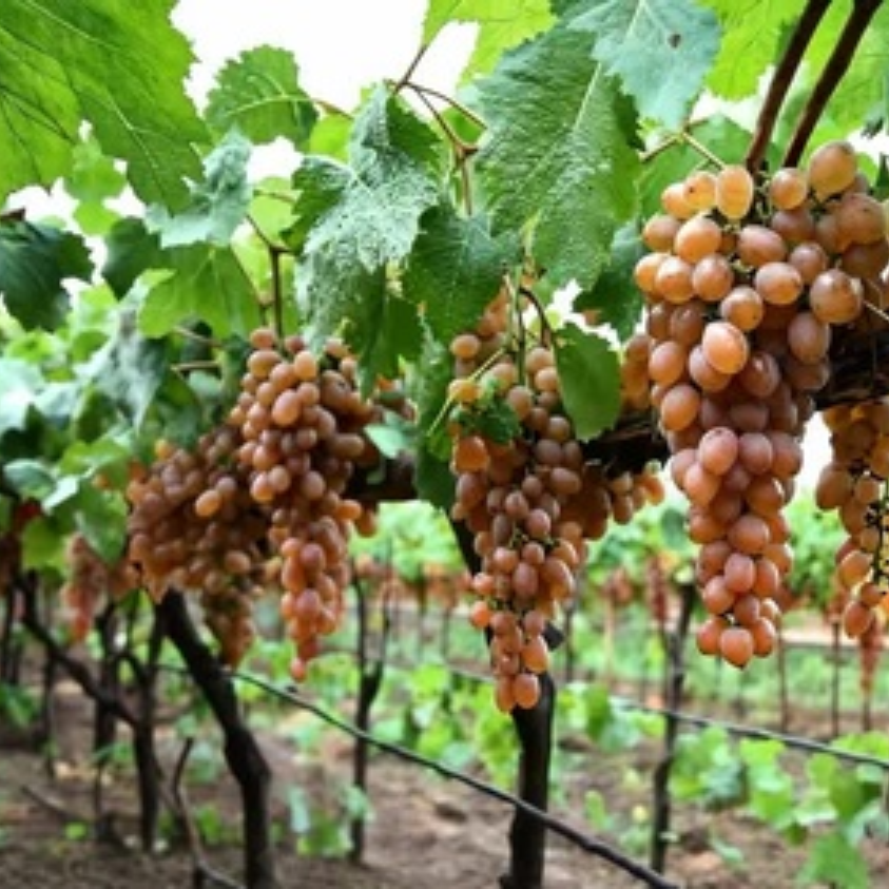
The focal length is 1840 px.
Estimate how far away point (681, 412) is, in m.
0.838
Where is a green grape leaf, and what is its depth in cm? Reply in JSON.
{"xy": [558, 153], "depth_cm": 88.6}
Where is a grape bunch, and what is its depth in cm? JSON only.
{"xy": [751, 359], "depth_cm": 83.5}
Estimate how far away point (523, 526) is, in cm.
112.0
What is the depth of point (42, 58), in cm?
99.4
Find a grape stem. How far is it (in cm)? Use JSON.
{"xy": [453, 147], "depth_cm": 114.7}
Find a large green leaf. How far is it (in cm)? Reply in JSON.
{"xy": [362, 216], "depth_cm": 101.3}
